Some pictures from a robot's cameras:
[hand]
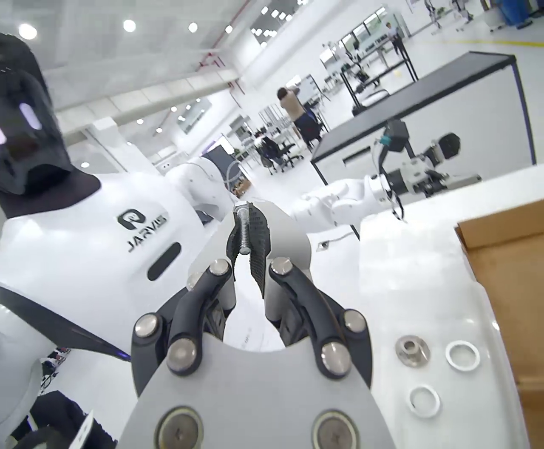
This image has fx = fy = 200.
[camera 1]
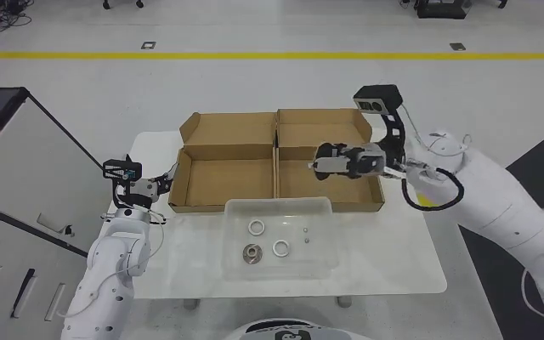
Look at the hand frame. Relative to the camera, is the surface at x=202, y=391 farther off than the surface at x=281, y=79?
No.

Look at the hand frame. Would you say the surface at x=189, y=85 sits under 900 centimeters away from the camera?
Yes.

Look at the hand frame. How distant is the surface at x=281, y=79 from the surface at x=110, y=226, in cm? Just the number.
723

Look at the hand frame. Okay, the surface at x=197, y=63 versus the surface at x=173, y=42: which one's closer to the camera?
surface at x=173, y=42

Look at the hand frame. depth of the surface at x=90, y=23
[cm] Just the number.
297

